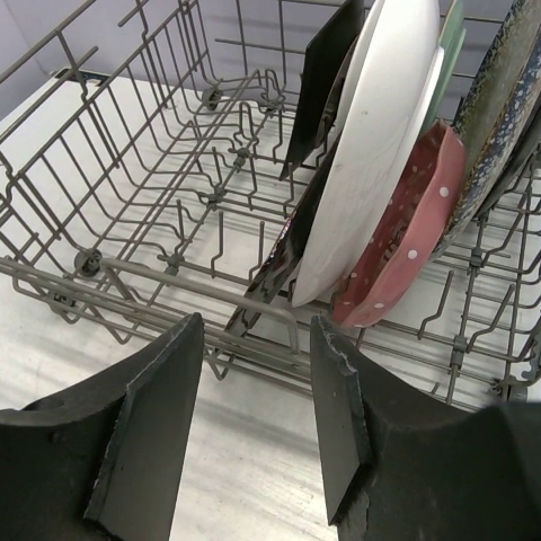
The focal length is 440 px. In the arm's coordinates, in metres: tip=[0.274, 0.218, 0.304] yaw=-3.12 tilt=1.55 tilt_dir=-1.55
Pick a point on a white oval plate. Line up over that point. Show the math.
White oval plate: at (395, 89)
Where the gripper would land: (300, 501)
Error right in the picture ≈ 0.064 m
Error up in the picture ≈ 0.116 m
Picture right, in the arm's axes = (cos(yaw), sin(yaw)) = (cos(-3.12), sin(-3.12)) = (-1.000, -0.022)
Picture up, in the arm's axes = (-sin(yaw), cos(yaw)) = (0.022, -1.000)
Move = error right × picture right + error up × picture up = 0.064 × (-1.000, -0.022) + 0.116 × (0.022, -1.000) = (-0.061, -0.117) m
Target = tip + move = (0.274, 0.218) + (-0.061, -0.117) = (0.213, 0.101) m
Distance to move = √((-0.061)² + (-0.117)²) = 0.132 m
Lined up to begin with (within 0.02 m)? 0.132 ≥ 0.02, so no
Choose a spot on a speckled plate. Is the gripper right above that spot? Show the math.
Speckled plate: at (535, 51)
Where the gripper would land: (300, 501)
Error right in the picture ≈ 0.154 m
Error up in the picture ≈ 0.175 m
Picture right, in the arm's axes = (cos(yaw), sin(yaw)) = (cos(-3.12), sin(-3.12)) = (-1.000, -0.022)
Picture up, in the arm's axes = (-sin(yaw), cos(yaw)) = (0.022, -1.000)
Move = error right × picture right + error up × picture up = 0.154 × (-1.000, -0.022) + 0.175 × (0.022, -1.000) = (-0.150, -0.178) m
Target = tip + move = (0.274, 0.218) + (-0.150, -0.178) = (0.124, 0.040) m
Distance to move = √((-0.150)² + (-0.178)²) = 0.233 m
Lined up (within 0.02 m)? 0.233 ≥ 0.02, so no
